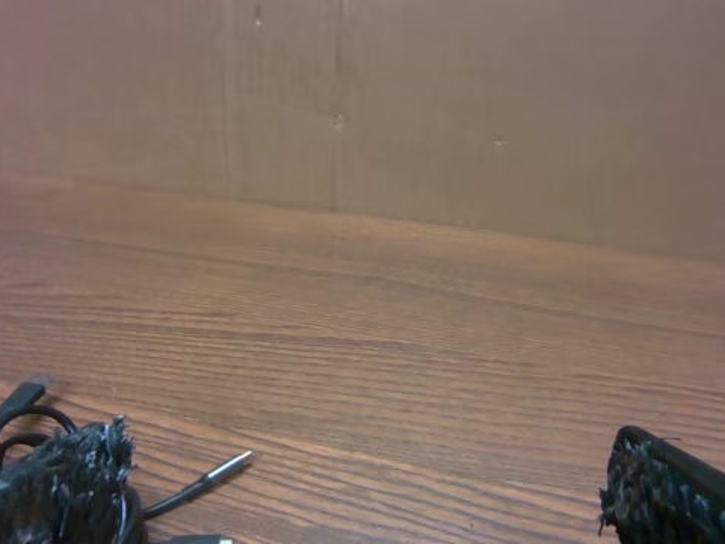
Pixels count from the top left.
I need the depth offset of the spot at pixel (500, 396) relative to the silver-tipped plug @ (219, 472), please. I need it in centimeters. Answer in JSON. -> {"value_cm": 6.7}
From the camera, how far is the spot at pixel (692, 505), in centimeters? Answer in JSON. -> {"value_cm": 7.1}
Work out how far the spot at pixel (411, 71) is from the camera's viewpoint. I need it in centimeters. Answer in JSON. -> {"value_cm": 55.2}
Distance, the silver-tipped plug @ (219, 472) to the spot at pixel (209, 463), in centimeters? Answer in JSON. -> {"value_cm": 1.3}
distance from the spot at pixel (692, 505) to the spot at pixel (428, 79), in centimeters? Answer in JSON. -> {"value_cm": 54.3}
